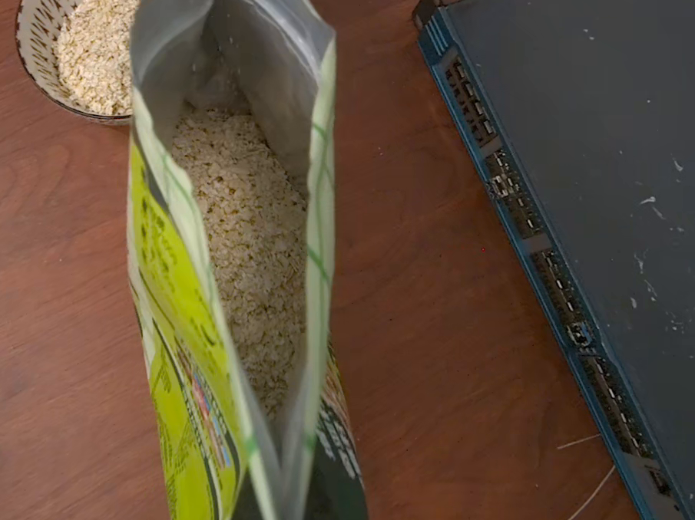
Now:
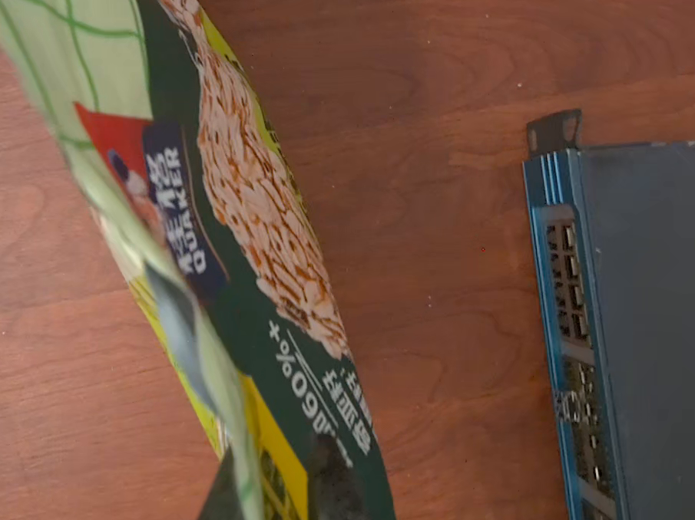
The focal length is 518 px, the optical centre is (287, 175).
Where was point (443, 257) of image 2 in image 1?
[380, 118]
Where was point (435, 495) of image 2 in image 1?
[426, 287]
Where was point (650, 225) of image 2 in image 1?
[508, 41]
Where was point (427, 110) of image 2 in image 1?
[339, 22]
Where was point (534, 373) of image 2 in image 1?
[469, 181]
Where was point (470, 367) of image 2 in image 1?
[423, 189]
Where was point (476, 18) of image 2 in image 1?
out of view
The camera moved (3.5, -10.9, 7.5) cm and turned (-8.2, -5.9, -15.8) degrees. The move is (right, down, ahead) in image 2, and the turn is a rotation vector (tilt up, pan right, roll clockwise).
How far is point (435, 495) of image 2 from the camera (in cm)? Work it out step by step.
Match in image 1: (426, 287)
Lens distortion: small, but non-square pixels can throw off triangulation
Depth by eye ~ 27.5 cm
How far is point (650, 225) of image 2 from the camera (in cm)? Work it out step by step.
Match in image 1: (508, 41)
Lens distortion: small, but non-square pixels can throw off triangulation
Depth by eye ~ 25.4 cm
